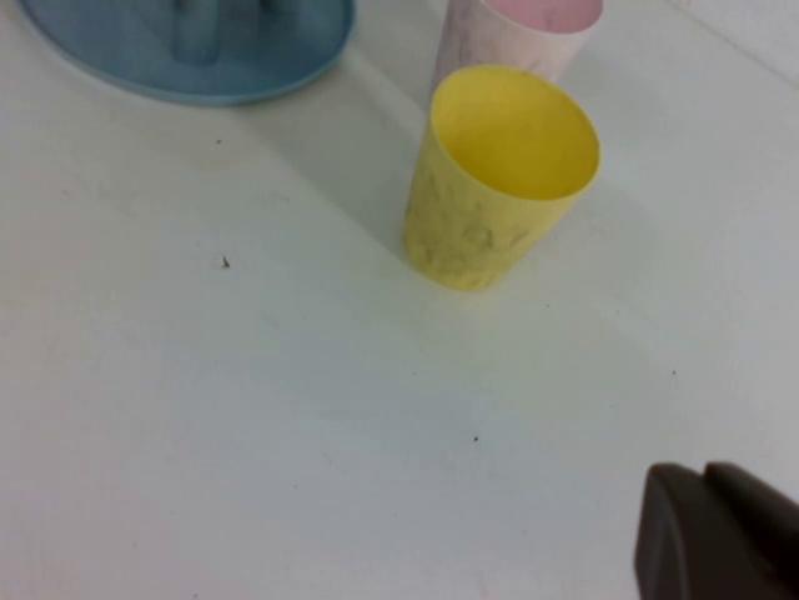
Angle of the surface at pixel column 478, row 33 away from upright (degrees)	8
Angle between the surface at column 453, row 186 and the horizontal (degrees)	86
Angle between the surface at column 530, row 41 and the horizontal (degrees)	86
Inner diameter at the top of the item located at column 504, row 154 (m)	0.072
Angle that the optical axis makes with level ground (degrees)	54
